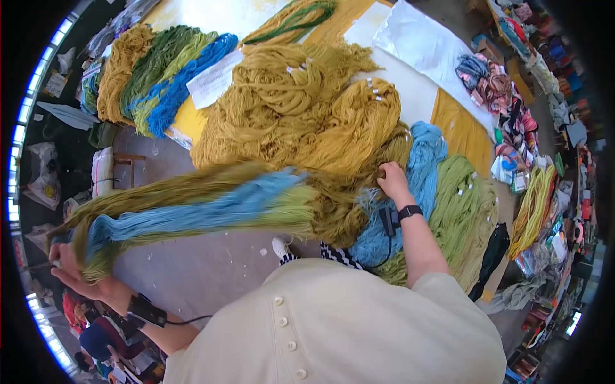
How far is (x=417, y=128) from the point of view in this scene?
56.8cm

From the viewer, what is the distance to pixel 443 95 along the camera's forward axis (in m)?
0.625

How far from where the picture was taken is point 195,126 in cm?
63.2

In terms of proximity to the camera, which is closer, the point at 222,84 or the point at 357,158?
the point at 357,158

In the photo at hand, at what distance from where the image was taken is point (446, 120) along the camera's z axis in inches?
24.65

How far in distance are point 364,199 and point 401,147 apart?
0.217 meters

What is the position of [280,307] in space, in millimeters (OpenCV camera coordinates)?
(-35, 135, 205)

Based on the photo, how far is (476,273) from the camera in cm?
54.9

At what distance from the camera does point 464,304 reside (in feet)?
0.494

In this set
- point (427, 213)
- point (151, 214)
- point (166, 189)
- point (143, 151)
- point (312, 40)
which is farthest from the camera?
point (143, 151)

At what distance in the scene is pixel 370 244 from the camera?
1.814 feet

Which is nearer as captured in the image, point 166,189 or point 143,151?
point 166,189

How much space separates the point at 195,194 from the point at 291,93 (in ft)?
1.191

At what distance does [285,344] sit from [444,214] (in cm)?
58.8

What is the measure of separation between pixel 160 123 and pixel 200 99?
19.3 cm

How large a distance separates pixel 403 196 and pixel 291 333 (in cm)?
39.7

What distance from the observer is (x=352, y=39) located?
0.623m

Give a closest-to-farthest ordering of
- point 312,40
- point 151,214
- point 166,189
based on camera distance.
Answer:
point 151,214 < point 166,189 < point 312,40

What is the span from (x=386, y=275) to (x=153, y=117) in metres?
1.055

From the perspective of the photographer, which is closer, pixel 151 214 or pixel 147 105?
pixel 151 214

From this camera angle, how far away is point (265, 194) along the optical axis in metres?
0.360

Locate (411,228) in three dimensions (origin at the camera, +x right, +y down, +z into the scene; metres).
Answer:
(0.226, 0.075, 0.393)

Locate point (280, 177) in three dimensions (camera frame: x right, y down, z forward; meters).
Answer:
(-0.058, -0.033, 0.384)
